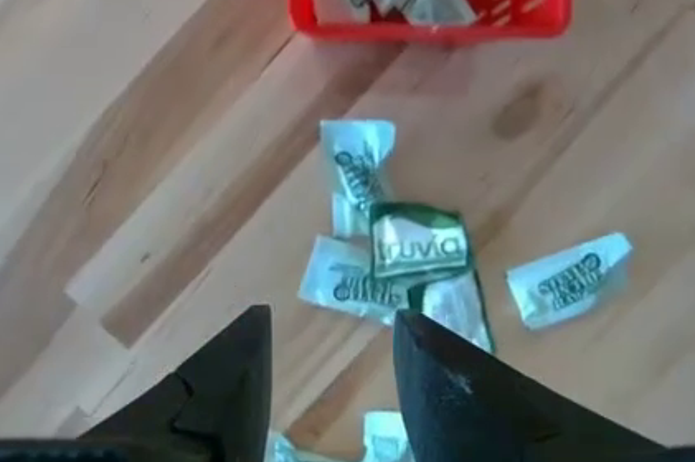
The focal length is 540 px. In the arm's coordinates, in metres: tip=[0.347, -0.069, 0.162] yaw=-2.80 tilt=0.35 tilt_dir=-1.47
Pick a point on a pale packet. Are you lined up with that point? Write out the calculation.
Pale packet: at (340, 287)
Spot straight below the gripper: (285, 280)
Offset right in the image ≈ 0.028 m
Offset up in the image ≈ -0.004 m
Image right, in the arm's axes = (cos(yaw), sin(yaw)) = (cos(-2.80), sin(-2.80)) = (-0.942, -0.335)
Image up, in the arm's axes = (-sin(yaw), cos(yaw)) = (0.335, -0.942)
Move = offset right * image right + offset up * image up = 0.028 * (-0.942, -0.335) + (-0.004) * (0.335, -0.942) = (-0.028, -0.006) m
Goal = tip + move = (0.347, -0.069) + (-0.028, -0.006) = (0.319, -0.075) m
Distance to move = sqrt((-0.028)^2 + (-0.006)^2) = 0.029 m
Lined up (within 0.02 m)? 0.029 >= 0.02, so no
